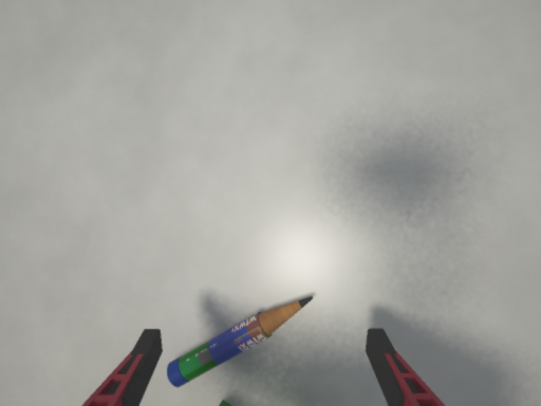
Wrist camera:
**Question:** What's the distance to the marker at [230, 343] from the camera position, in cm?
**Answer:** approximately 18.4 cm

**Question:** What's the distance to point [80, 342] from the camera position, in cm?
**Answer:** approximately 22.2 cm

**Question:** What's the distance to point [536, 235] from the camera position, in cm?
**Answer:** approximately 16.9 cm

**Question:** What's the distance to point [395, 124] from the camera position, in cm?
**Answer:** approximately 18.7 cm

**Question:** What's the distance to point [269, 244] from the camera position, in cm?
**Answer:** approximately 19.8 cm

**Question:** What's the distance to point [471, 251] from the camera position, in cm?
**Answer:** approximately 17.5 cm

